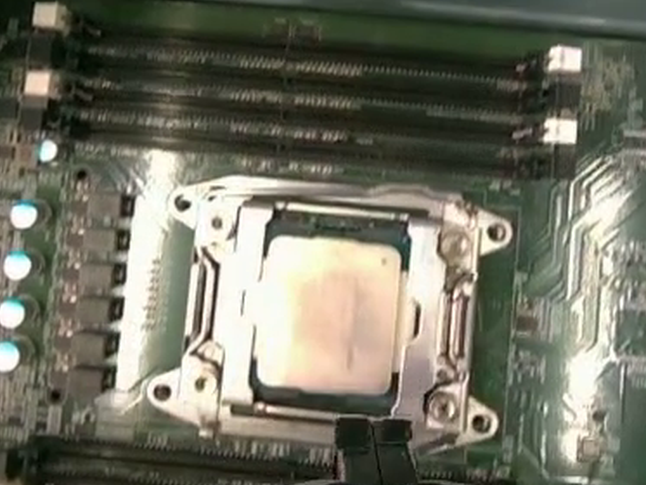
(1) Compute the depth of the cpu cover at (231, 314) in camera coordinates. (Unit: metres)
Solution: 0.200
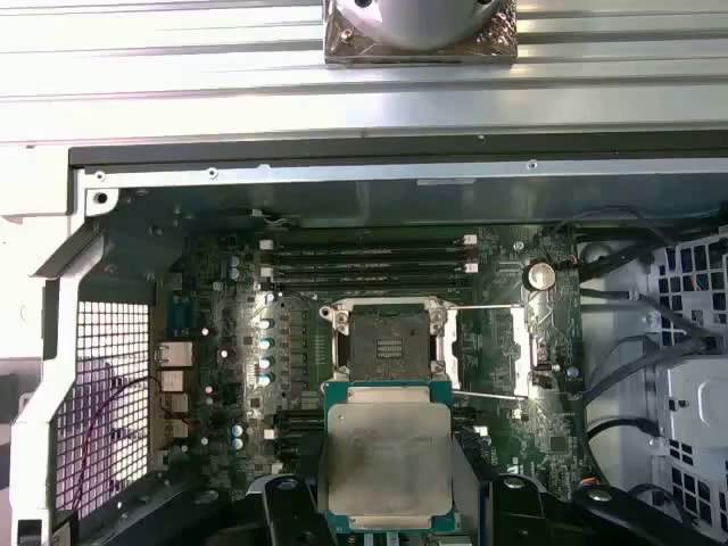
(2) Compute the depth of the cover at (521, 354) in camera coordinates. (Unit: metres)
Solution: 0.332
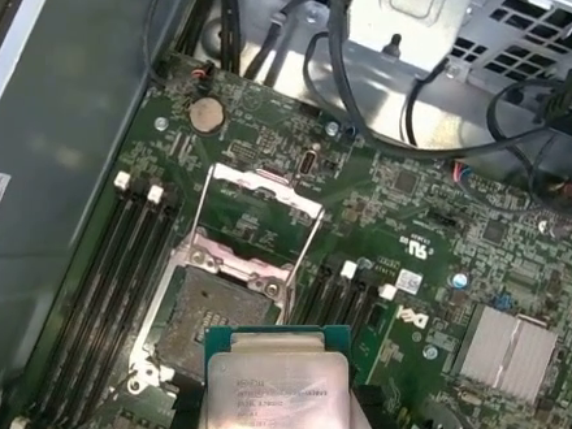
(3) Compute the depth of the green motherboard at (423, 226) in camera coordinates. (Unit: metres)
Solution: 0.305
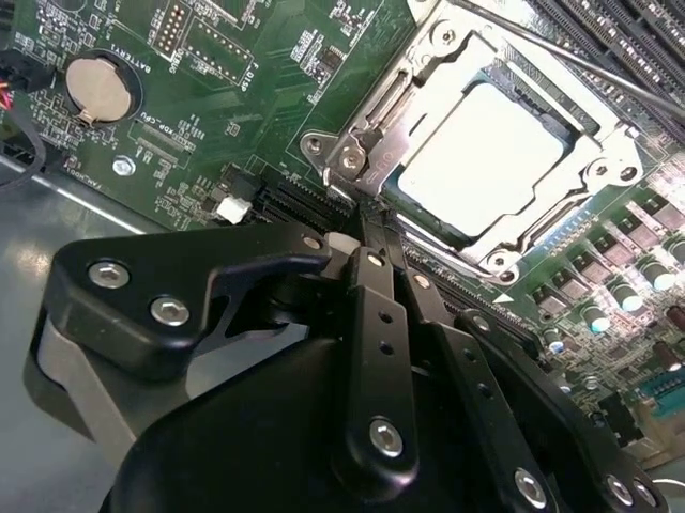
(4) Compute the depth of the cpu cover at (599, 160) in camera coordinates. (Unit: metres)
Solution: 0.137
